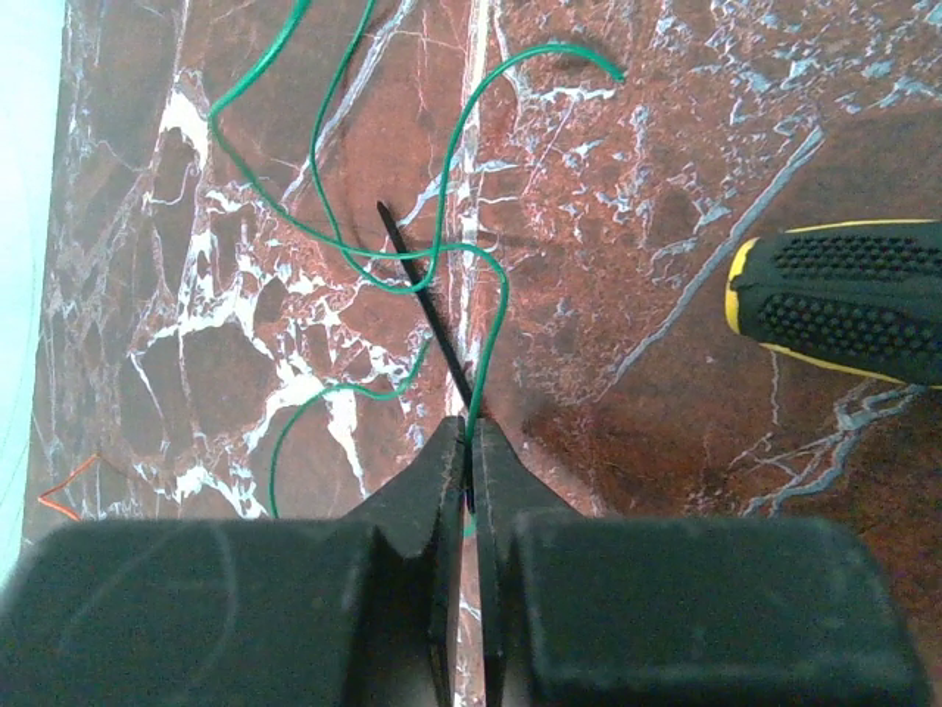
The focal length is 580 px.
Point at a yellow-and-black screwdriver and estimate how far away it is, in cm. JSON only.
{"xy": [835, 295], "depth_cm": 8.7}
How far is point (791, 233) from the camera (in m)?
0.10
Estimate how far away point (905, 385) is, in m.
0.10
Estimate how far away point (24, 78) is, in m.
0.46
